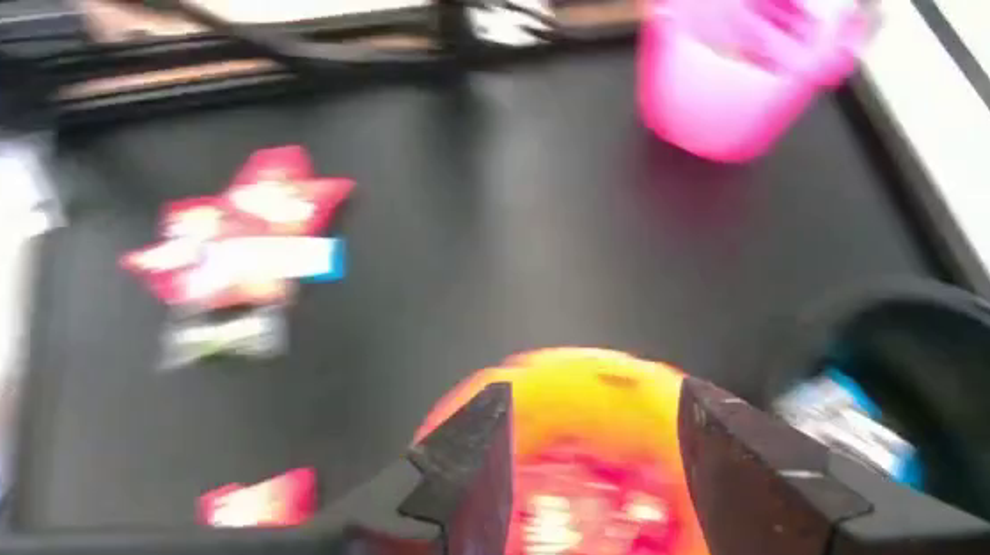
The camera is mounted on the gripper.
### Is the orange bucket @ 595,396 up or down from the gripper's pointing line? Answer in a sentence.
Shift down.

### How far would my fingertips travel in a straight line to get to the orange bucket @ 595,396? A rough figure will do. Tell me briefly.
23 cm from the fingertips.

